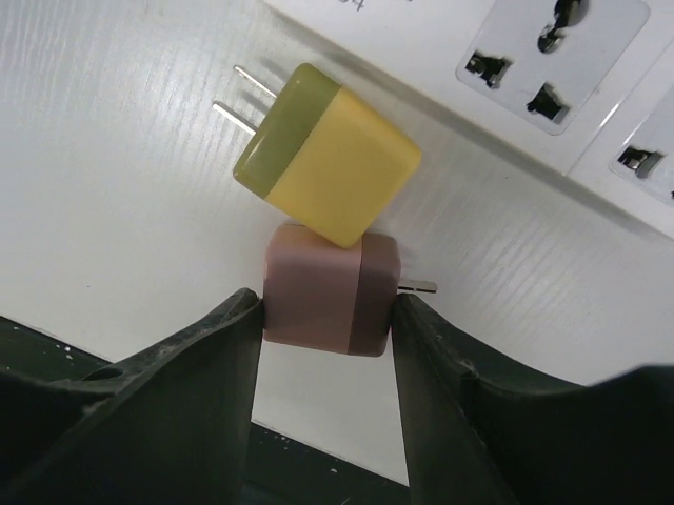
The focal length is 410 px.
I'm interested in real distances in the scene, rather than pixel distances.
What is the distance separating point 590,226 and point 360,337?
9.5 cm

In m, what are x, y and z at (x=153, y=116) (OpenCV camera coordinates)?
(-0.064, -0.047, 0.146)

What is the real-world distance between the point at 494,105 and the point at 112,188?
5.43 inches

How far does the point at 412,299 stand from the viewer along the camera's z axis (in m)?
0.136

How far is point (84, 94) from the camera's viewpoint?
14.4cm

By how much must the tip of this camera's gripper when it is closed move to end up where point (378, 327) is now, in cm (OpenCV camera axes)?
(1.8, 0.9, -0.3)

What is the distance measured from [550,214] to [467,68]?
72 millimetres

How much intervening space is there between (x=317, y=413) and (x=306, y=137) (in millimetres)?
138

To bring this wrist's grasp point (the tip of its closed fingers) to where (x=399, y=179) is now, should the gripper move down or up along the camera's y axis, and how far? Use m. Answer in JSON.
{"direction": "up", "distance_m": 0.040}

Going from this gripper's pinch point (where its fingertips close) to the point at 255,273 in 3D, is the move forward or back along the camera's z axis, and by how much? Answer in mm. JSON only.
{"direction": "forward", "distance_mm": 20}

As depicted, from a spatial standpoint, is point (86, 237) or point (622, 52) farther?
point (86, 237)

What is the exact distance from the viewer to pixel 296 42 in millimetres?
133

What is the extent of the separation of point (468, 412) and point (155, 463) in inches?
2.06

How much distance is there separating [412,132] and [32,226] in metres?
0.156

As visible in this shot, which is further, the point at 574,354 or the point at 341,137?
the point at 574,354

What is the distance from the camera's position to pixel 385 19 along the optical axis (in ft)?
0.338

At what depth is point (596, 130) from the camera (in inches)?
4.37

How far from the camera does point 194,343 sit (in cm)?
9.2

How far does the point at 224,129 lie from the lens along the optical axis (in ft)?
0.480

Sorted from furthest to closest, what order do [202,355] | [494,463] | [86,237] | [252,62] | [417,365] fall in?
[86,237] > [252,62] > [417,365] > [202,355] > [494,463]

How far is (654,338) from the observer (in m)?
0.170

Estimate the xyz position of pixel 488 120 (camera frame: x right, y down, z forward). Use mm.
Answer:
(42, -35, 112)

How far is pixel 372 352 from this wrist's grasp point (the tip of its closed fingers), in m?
0.025

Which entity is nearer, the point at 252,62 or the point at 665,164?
the point at 665,164

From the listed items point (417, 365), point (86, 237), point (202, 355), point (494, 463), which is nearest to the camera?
point (494, 463)

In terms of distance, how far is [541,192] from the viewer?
5.83 inches

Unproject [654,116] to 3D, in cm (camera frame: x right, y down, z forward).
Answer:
(8.5, -3.5, 10.8)
